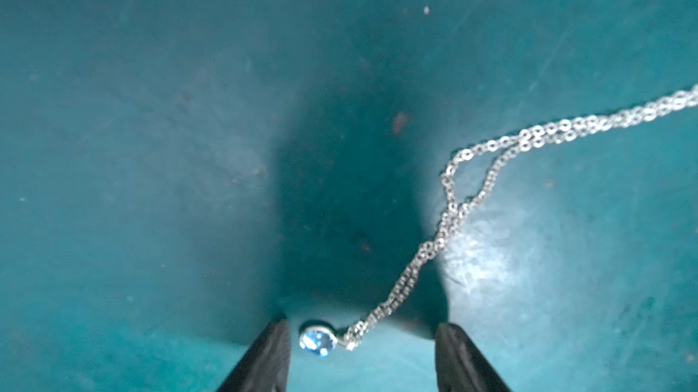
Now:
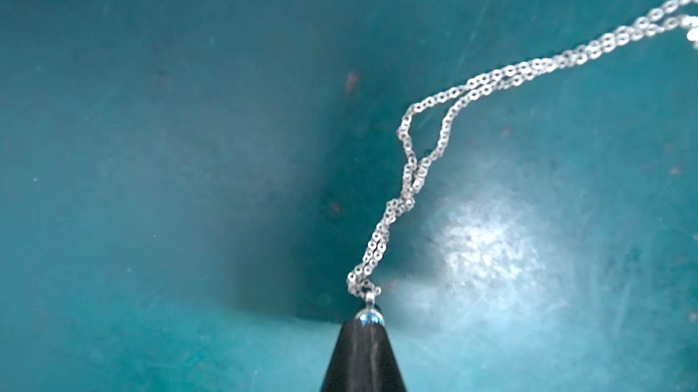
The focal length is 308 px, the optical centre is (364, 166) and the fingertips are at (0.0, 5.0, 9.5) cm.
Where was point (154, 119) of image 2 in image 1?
[170, 145]
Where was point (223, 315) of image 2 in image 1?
[230, 346]
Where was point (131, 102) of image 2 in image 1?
[145, 125]
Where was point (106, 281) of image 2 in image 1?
[100, 308]
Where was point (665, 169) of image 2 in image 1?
[692, 228]
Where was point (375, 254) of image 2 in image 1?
[401, 294]
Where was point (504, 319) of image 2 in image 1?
[519, 355]
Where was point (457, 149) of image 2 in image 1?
[499, 197]
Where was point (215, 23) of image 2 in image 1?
[252, 45]
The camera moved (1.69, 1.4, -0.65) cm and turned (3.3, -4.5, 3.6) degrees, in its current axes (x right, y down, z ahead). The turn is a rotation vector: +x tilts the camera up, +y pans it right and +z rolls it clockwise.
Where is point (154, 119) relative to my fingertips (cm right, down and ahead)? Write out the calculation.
Match in image 1: (170, 145)
Lens distortion: small
With the camera's turn undone = (170, 145) rotated by (-3.3, 4.5, -3.6) degrees = (202, 174)
Shift in y = 174 − 119 = 55 px
Pixels from centre = 174 − 166 = 8 px
Depth = (focal length × move down − pixels from centre × move ahead) ÷ shift = (308 × 1.4 − 8 × (-0.65)) ÷ 55 = (431.2 − (-5.2)) ÷ 55 = 436.4 ÷ 55 = 7.9 cm
Right of the camera = (x − centre x) × depth ÷ focal length = (154 − 364) × 7.9 ÷ 308 = -5.4 cm
Down from the camera = (y − centre y) × depth ÷ focal length = (119 − 166) × 7.9 ÷ 308 = -1.2 cm
Offset = (right, down, depth) − fingertips = (-5.4, -1.2, 7.9) − (0.0, 5.0, 9.5) = (-5.4, -6.2, -1.6) cm
Would the fingertips close on that exact spot? no
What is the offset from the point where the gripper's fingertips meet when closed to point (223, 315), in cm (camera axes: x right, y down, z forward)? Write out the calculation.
Match in image 1: (230, 346)
Lens distortion: small
With the camera's turn undone = (230, 346) rotated by (-3.3, 4.5, -3.6) degrees = (266, 372)
Shift in y = 372 − 315 = 57 px
Pixels from centre = 372 − 166 = 206 px
Depth = (focal length × move down − pixels from centre × move ahead) ÷ shift = (308 × 1.4 − 206 × (-0.65)) ÷ 57 = (431.2 − (-133.9)) ÷ 57 = 565.1 ÷ 57 = 9.9 cm
Right of the camera ≈ -4.6 cm
Down from the camera ≈ 4.5 cm
Offset = (right, down, depth) − fingertips = (-4.6, 4.5, 9.9) − (0.0, 5.0, 9.5) = (-4.6, -0.5, 0.4) cm
Would the fingertips close on that exact spot? maybe
